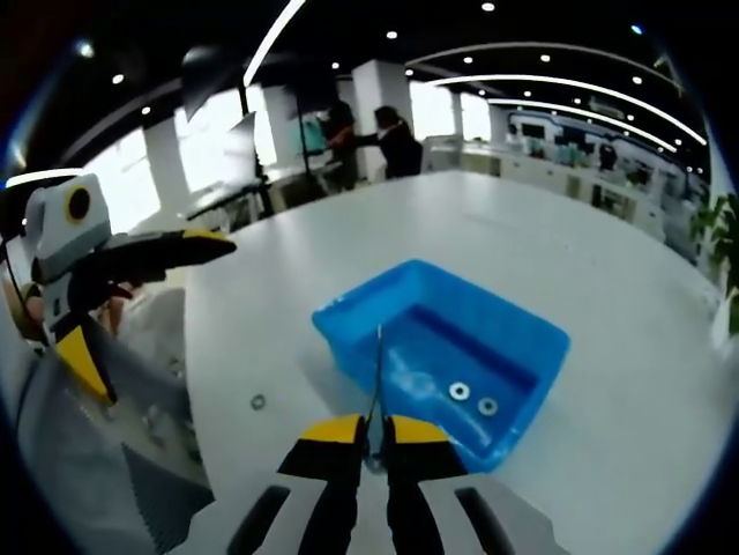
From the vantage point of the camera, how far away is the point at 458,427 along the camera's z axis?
150mm

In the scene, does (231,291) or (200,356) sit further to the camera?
(231,291)

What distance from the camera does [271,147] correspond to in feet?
9.96

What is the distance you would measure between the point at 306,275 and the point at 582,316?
381mm

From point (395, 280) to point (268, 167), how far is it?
3886 millimetres

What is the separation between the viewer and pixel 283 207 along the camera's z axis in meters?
2.41

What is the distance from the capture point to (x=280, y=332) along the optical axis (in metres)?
0.26

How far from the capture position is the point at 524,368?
0.560 feet

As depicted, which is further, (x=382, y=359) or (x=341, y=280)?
(x=341, y=280)

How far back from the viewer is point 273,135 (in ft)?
9.67

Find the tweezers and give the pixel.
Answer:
(378, 370)

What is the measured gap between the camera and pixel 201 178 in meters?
2.62

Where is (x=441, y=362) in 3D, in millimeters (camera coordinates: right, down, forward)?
(60, 57, 201)

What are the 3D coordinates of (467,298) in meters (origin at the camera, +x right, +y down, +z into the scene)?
(0.084, 0.003, 0.205)

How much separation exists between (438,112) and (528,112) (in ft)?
6.68

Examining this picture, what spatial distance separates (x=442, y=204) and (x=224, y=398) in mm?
600

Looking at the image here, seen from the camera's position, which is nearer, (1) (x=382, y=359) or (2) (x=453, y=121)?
(1) (x=382, y=359)

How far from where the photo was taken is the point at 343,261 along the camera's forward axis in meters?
0.37
